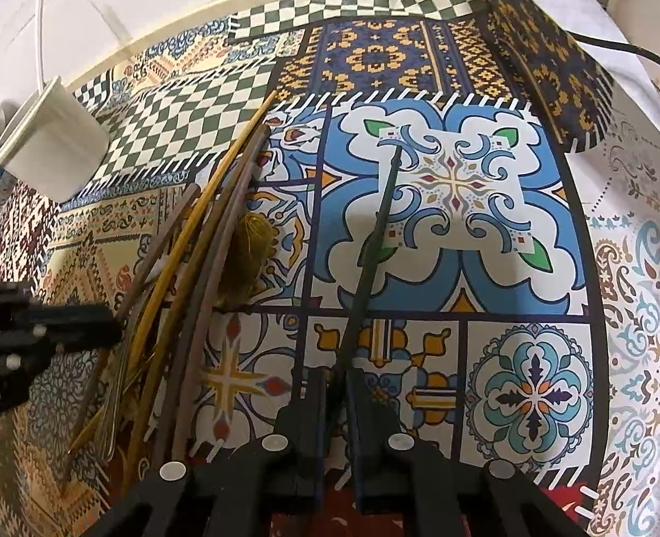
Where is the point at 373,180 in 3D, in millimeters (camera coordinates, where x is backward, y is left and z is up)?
(-157, -21, 44)

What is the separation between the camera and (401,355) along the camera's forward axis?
0.13 m

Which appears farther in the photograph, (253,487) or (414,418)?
(414,418)

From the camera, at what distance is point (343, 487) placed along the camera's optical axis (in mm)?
109

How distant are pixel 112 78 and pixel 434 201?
15.81 inches

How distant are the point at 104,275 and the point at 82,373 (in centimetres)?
6.7

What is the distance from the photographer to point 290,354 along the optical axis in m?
0.14

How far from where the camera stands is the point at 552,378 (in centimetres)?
10.8

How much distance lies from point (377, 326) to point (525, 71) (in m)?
0.21

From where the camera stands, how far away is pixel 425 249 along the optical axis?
0.459ft

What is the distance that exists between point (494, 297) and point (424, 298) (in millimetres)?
31

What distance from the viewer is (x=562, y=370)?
10.7 cm

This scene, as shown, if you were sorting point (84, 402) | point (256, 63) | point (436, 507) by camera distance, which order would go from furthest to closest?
point (256, 63), point (84, 402), point (436, 507)

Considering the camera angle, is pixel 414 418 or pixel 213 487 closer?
pixel 213 487

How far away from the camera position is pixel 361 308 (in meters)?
0.14

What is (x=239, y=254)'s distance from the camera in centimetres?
15.1

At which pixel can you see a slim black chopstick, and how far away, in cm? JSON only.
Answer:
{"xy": [371, 246], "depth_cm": 14.6}

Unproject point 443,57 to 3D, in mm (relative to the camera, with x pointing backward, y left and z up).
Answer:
(-192, -82, 157)
